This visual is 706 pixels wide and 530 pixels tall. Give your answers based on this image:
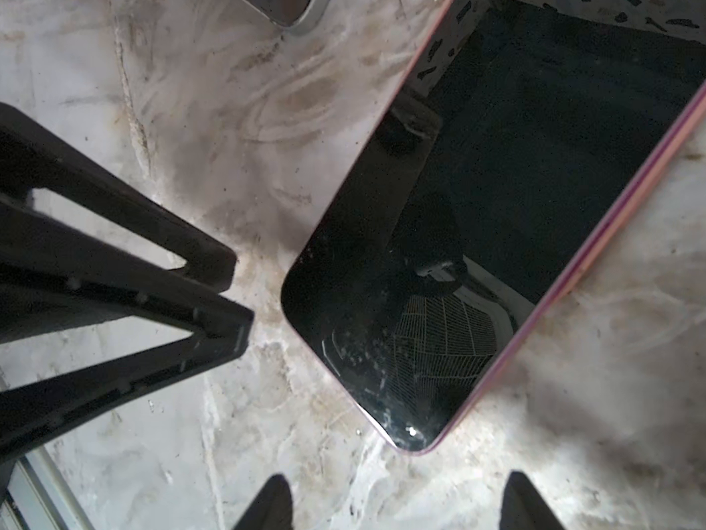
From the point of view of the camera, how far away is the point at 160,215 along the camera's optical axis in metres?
0.145

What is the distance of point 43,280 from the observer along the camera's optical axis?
0.337 ft

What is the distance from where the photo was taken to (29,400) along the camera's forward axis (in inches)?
4.68

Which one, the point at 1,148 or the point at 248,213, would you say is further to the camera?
the point at 248,213

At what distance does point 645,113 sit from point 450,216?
0.181 feet

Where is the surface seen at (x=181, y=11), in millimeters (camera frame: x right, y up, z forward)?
(-77, 109, 210)

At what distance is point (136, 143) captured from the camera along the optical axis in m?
0.229

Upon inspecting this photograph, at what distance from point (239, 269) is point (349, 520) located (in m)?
0.099

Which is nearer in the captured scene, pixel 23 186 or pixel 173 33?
pixel 23 186

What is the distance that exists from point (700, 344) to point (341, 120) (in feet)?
0.420

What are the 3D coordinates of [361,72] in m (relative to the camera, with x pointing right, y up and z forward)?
(0.004, 0.065, 0.159)

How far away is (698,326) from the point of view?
107mm

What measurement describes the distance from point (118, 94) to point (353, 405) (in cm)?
18.8

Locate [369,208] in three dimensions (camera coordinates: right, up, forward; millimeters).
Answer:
(6, 17, 145)

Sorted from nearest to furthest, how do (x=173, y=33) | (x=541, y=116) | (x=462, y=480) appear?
(x=541, y=116), (x=462, y=480), (x=173, y=33)

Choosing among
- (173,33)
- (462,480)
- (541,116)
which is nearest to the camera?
(541,116)

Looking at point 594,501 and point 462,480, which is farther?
point 462,480

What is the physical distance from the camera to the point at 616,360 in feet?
0.385

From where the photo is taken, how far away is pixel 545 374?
128 millimetres

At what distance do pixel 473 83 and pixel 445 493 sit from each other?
4.71 inches

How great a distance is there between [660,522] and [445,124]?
116mm

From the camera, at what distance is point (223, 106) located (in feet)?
0.645

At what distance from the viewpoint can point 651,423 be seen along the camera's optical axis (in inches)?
4.46
